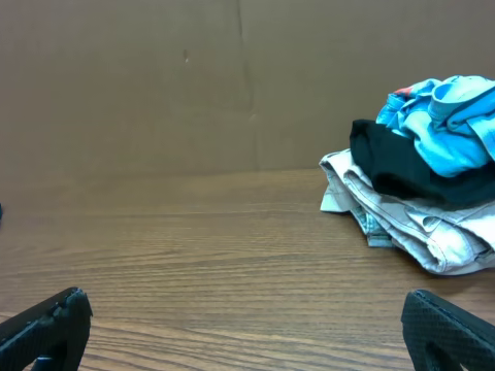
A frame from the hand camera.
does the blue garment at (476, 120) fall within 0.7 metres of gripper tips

Yep

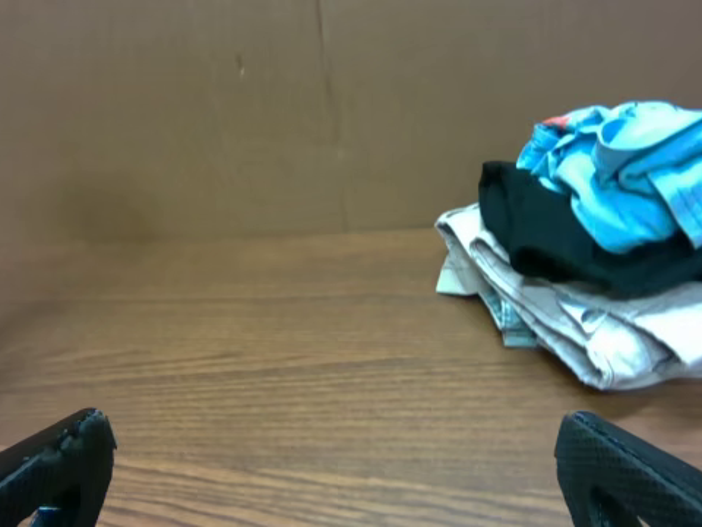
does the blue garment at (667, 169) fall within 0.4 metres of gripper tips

Yep

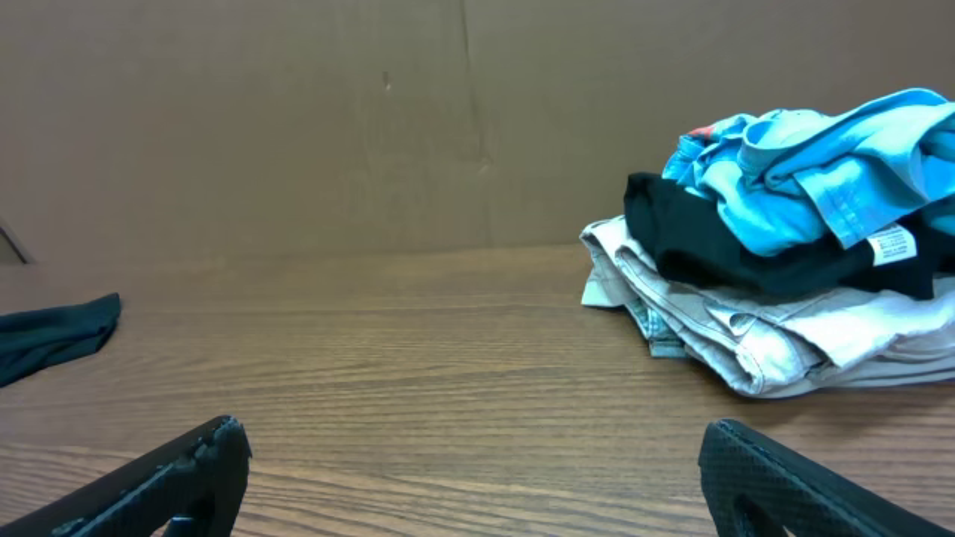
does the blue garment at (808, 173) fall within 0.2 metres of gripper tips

Nope

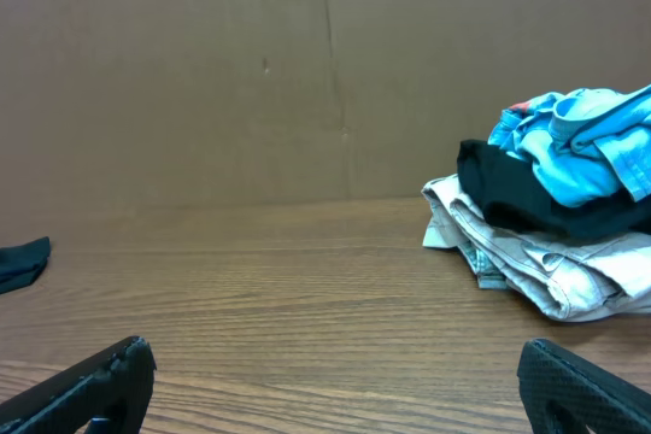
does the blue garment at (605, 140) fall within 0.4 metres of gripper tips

Yep

